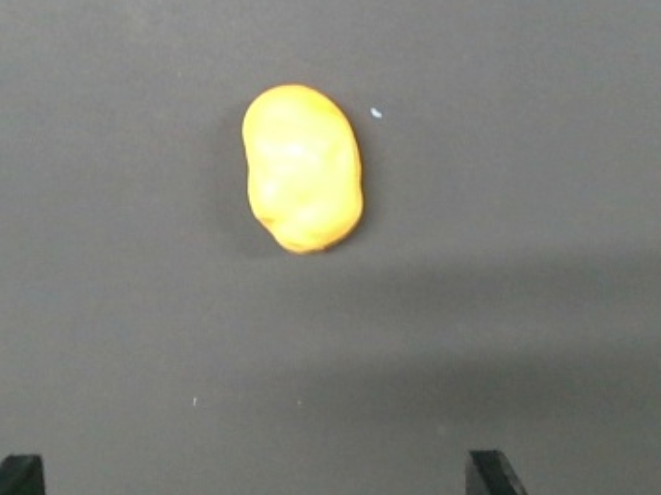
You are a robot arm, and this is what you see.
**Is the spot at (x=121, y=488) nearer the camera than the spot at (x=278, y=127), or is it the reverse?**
spot at (x=278, y=127)

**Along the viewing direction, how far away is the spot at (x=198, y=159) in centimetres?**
43.5

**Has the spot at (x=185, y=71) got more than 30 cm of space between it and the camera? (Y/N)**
Y

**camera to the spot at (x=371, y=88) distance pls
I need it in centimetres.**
42.8

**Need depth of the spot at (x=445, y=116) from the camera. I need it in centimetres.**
43.2

